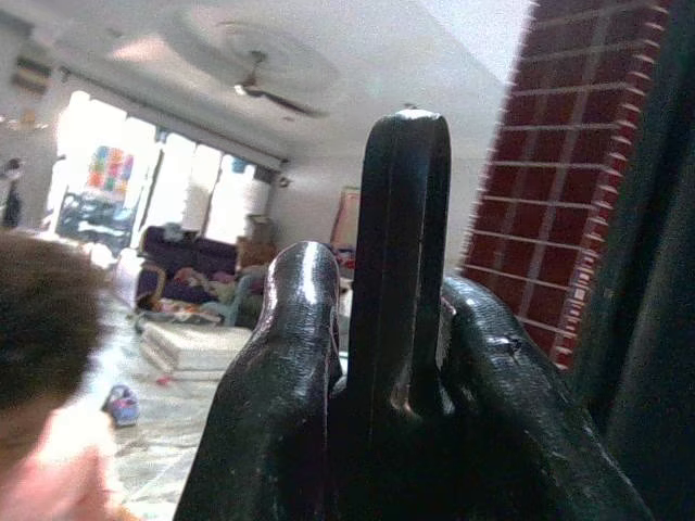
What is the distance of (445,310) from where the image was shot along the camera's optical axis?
2.95 inches

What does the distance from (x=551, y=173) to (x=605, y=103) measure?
0.243ft

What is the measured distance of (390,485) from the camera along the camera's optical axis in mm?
67

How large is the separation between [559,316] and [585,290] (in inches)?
1.30

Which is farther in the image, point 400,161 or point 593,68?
point 593,68

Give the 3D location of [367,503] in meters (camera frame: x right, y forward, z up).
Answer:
(0.002, 0.067, -0.037)

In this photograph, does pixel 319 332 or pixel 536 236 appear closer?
pixel 319 332

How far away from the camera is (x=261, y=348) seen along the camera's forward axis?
63 mm

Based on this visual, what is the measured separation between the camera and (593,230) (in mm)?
402

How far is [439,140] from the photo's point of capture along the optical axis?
71 mm

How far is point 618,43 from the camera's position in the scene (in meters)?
0.40

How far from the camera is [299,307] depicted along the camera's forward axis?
0.07 meters

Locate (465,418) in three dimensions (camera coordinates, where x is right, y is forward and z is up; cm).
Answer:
(1.6, 6.4, -2.3)

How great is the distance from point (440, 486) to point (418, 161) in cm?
4.9

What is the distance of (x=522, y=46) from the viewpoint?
453 millimetres

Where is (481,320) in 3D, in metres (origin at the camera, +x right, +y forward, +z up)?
(0.020, 0.069, -0.010)

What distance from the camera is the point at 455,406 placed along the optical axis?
67 mm

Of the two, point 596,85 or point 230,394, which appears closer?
point 230,394

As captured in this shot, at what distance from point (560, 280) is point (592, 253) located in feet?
0.12

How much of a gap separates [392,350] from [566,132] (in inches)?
16.66
